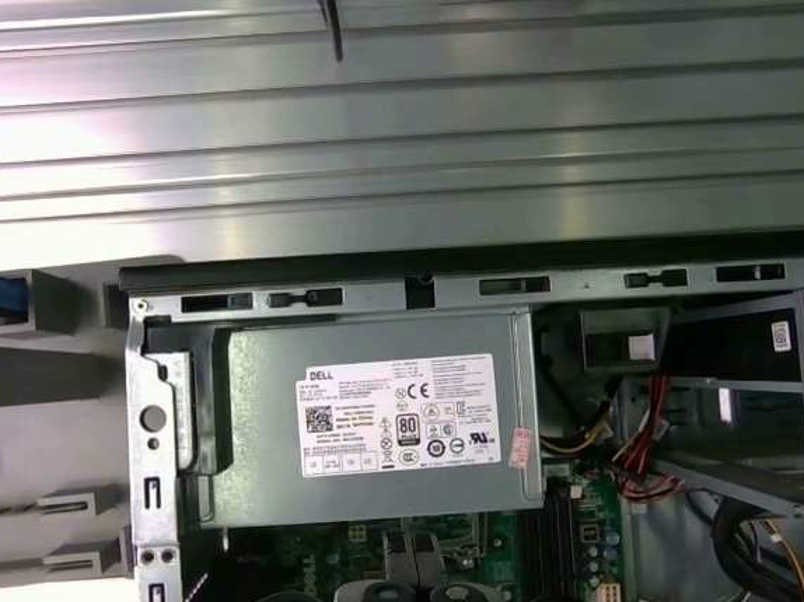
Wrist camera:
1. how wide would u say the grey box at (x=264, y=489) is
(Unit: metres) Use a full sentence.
A gripper closing on the grey box at (x=264, y=489) needs an opening of about 0.076 meters.
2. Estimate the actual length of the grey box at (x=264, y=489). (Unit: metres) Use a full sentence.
In real life, the grey box at (x=264, y=489) is about 0.122 meters long.
